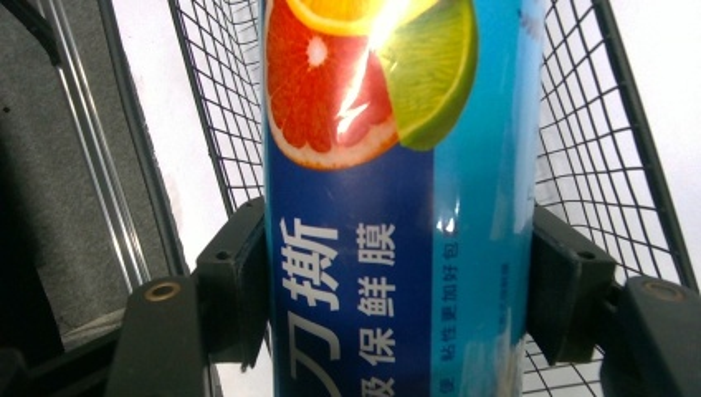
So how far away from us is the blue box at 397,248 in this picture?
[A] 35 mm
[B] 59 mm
B
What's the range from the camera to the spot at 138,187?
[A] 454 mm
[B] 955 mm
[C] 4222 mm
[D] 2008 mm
B
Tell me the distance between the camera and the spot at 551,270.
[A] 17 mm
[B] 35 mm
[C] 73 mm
C
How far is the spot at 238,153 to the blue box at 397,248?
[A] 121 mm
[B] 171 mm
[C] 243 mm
B
